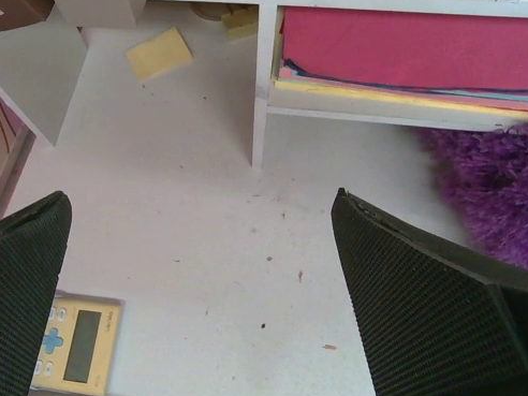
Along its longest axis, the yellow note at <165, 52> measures 0.07 metres.
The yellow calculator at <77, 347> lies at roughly 0.38 metres from the camera.
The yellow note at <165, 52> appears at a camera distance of 0.54 metres.
